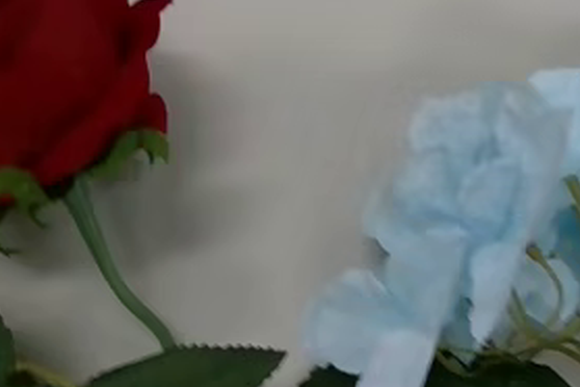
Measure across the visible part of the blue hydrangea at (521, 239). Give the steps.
Physical size ~ 8.4 cm
Edge pixels: (426, 101), (574, 315)
Apparent size = sqrt((574 - 426)**2 + (315 - 101)**2) = 260 px
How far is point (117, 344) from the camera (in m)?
0.266
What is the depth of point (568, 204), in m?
0.241
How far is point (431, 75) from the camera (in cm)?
31.3
